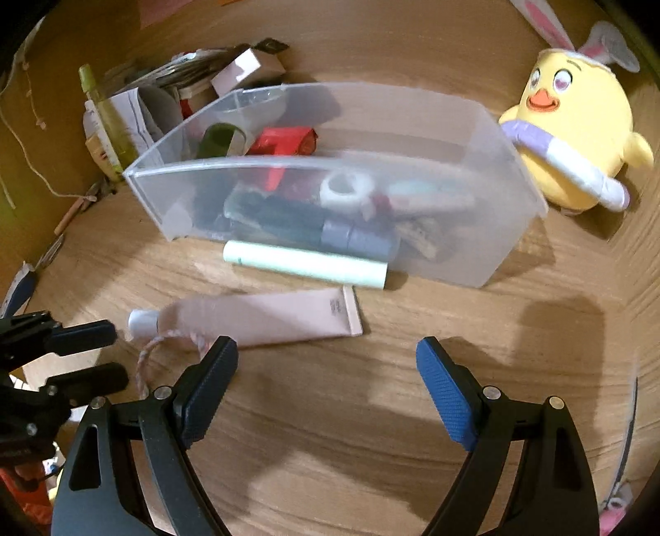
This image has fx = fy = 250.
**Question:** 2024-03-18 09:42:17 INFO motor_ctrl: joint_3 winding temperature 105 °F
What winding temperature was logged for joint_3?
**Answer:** 105 °F

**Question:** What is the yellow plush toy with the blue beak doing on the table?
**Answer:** Its beak is orange, not blue; it's just sitting there.

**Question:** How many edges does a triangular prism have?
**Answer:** Nine

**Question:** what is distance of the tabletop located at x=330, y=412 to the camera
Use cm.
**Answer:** That's 11.3cm.

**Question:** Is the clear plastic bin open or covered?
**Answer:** The clear plastic bin is open at the top, with no lid on it.

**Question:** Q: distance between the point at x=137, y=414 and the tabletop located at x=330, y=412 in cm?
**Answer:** Roughly 8.8cm in a straight line.

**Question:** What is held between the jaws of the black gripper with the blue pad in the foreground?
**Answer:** Nothing; its jaws are open and empty.

